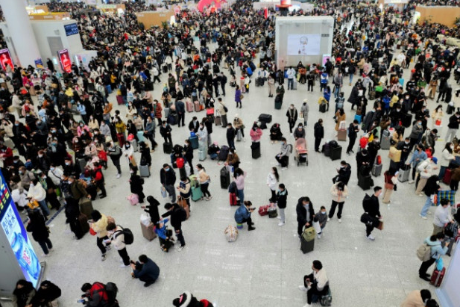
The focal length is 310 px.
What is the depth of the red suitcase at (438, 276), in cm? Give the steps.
Edge pixels: (443, 267), (436, 287)
True size ≈ 40.7 cm
Size in pixels = √((443 − 436)² + (287 − 267)²) = 21 px
Depth = focal length × true size ÷ size in pixels = 310 × 40.7 ÷ 21 = 600.8 cm
